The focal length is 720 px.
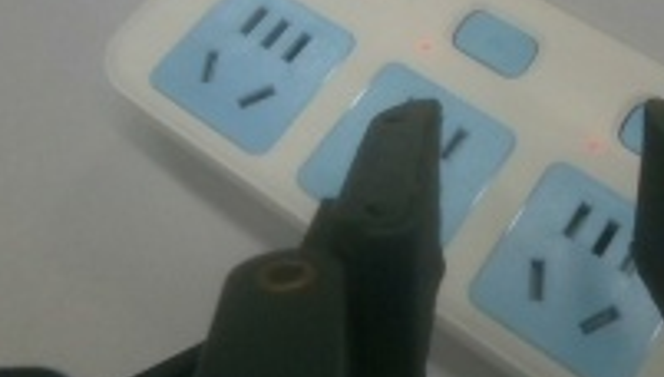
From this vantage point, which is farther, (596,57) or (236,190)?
(236,190)

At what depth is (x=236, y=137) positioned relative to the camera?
15.7 cm

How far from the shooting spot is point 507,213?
0.14 meters

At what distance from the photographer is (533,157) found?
5.61 inches

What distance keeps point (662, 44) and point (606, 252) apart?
0.241 ft

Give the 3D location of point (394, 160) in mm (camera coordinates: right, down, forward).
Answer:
(8, -3, 86)

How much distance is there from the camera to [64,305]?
0.610 feet

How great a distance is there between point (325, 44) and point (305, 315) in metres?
0.10

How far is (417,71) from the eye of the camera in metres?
0.15

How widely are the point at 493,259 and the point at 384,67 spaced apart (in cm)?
4.8

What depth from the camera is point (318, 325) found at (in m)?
0.07

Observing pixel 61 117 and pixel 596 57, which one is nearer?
pixel 596 57

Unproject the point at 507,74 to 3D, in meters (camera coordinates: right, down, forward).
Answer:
(0.037, -0.024, 0.149)

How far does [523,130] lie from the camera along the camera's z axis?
5.70 inches

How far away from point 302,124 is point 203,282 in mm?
49

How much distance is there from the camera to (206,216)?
186 mm

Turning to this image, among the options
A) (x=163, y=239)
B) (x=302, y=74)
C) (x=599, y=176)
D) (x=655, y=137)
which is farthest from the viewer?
(x=163, y=239)

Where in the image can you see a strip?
(431, 90)
